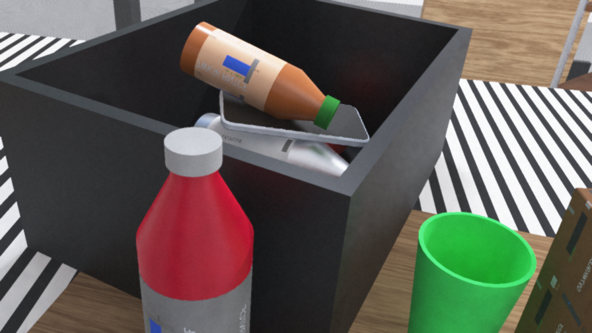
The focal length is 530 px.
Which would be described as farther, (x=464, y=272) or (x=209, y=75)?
(x=209, y=75)

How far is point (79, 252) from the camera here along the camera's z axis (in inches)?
18.20

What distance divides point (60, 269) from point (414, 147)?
1.099 feet

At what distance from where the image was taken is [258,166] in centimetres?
32.9

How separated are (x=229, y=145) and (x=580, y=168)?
0.556 meters

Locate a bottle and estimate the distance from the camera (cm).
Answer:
(255, 76), 47.5 cm

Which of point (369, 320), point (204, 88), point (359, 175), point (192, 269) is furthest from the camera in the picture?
point (204, 88)

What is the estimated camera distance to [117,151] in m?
0.381

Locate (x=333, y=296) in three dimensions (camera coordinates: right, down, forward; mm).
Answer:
(25, 85, 350)

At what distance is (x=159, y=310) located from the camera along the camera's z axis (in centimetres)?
30.5

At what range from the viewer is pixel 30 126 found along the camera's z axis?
1.353ft

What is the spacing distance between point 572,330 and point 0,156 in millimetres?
607

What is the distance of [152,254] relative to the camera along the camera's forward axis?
0.946 ft

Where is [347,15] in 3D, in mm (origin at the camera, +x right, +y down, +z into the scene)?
(65, -188, 666)

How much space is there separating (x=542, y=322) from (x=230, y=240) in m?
0.241

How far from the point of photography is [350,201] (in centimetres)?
31.0

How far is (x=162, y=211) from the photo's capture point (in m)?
0.286

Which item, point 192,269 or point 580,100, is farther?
point 580,100
